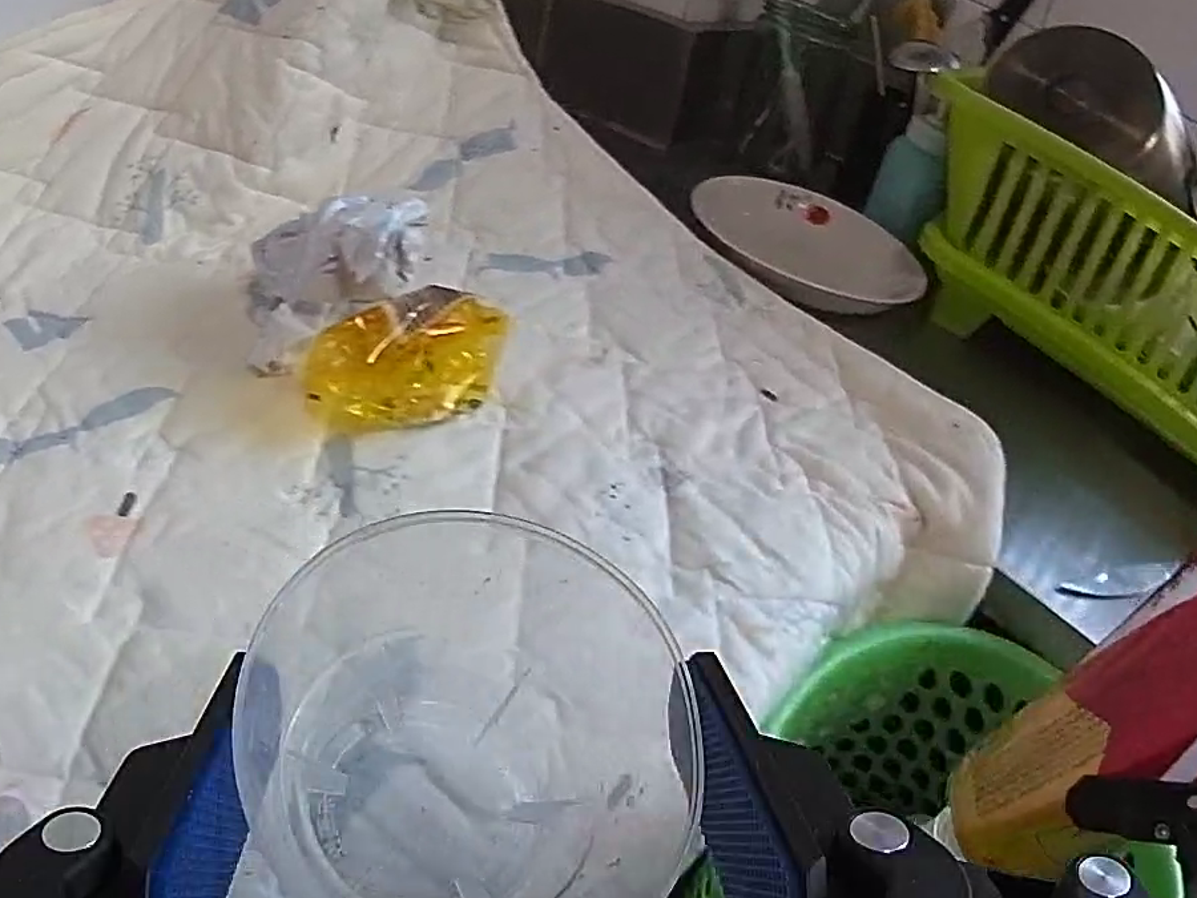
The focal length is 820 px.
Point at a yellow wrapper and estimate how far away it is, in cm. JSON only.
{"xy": [403, 373], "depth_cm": 35.0}
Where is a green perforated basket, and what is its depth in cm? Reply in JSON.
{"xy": [882, 732], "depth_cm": 40.1}
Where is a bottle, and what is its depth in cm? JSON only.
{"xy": [1148, 719], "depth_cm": 16.8}
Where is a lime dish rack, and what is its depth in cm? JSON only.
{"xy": [1161, 306], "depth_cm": 39.6}
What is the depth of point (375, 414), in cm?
35.0
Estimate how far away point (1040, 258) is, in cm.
45.0
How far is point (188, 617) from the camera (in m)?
0.28
